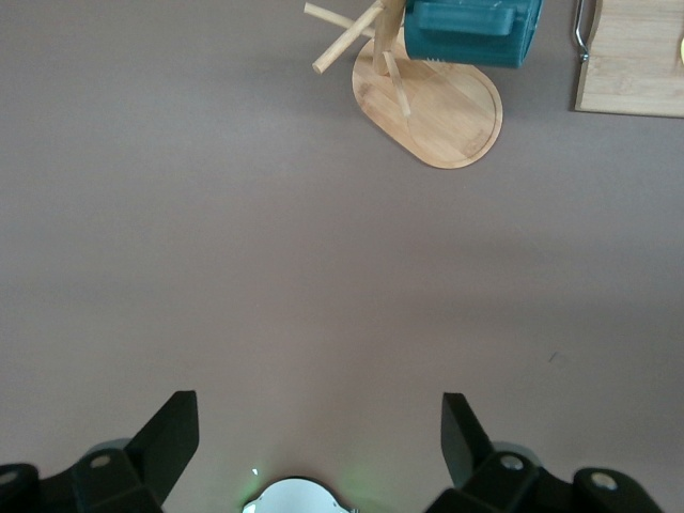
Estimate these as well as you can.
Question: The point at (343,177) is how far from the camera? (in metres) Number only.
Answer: 0.596

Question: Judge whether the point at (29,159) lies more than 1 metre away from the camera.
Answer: nope

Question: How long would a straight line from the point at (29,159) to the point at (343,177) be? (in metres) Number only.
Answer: 0.469

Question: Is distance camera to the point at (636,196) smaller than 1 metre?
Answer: yep

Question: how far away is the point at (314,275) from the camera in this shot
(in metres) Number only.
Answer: 0.628

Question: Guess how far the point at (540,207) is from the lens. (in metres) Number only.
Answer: 0.591

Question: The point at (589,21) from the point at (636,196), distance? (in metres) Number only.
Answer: 0.244

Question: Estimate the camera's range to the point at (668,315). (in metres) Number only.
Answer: 0.614

